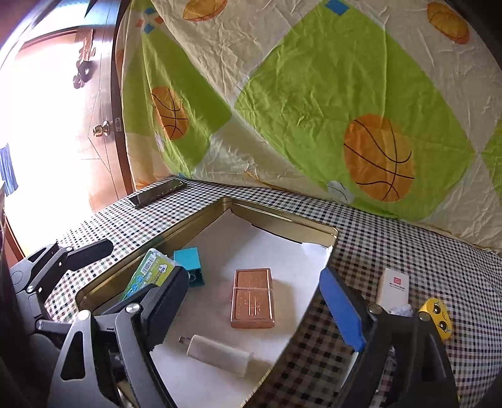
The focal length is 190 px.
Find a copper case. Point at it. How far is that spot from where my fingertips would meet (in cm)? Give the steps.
Where the fingertips would meet: at (254, 269), depth ≈ 12.9 cm
Copper case: at (252, 297), depth ≈ 18.4 cm
Ahead = object depth - fingertip depth = 18.4 - 12.9 = 5.5 cm
Right of the fingertips ≈ -0.2 cm
Down from the fingertips ≈ 4.6 cm
Total distance = √(ahead² + right² + down²) = √(5.5² + (-0.2)² + 4.6²) = 7.2 cm
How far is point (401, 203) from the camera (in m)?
0.296
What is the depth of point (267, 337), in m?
0.160
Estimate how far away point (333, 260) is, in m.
0.258
